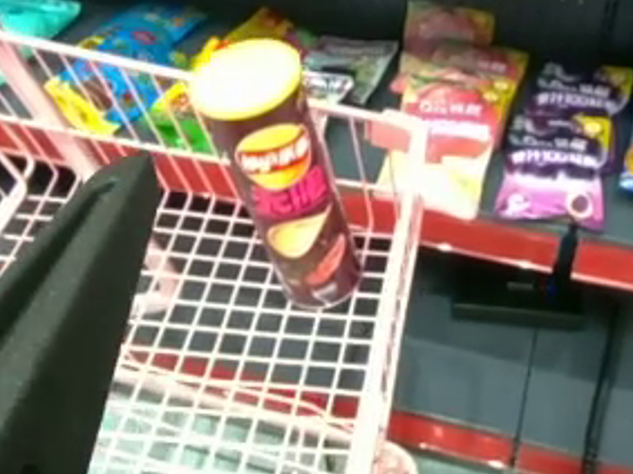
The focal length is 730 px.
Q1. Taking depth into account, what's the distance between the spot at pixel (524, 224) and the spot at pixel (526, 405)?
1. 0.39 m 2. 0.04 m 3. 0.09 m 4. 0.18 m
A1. 1

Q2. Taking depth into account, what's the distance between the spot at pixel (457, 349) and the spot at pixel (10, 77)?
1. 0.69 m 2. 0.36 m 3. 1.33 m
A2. 1

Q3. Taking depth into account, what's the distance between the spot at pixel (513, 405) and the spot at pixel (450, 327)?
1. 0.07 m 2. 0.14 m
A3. 2

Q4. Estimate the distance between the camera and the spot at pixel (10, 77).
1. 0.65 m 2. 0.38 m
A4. 1

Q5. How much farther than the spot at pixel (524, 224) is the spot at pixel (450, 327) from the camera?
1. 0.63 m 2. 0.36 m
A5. 2

